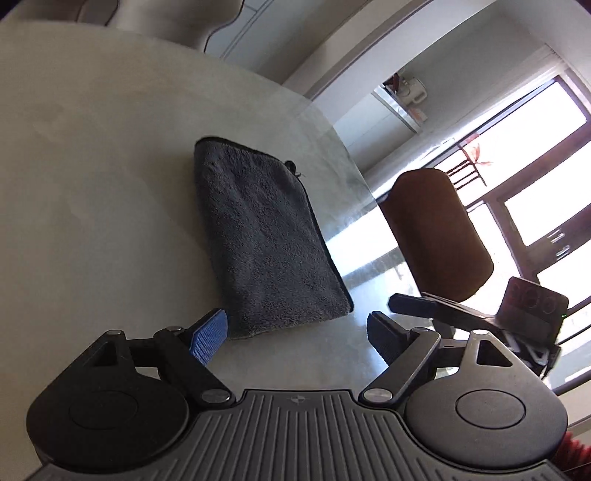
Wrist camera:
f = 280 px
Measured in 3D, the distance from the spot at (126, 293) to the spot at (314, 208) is 25 cm.
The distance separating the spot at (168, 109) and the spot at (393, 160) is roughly 219 cm.
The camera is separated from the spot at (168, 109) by 26 cm.
